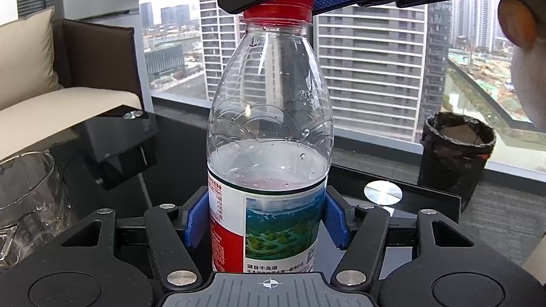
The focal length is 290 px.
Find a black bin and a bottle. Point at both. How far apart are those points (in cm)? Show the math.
Black bin: pixel (457, 144), depth ≈ 70.7 cm
Bottle: pixel (269, 136), depth ≈ 10.2 cm
Gap across the image ≈ 55.3 cm
Depth gap = 70.7 - 10.2 = 60.5 cm
Total distance = √(gap across the image² + depth gap²) = √(55.3² + 60.5²) = 82.0 cm
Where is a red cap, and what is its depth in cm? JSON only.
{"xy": [295, 6], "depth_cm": 11.4}
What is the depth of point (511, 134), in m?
0.844
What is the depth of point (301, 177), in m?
0.105
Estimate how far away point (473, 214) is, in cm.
79.1
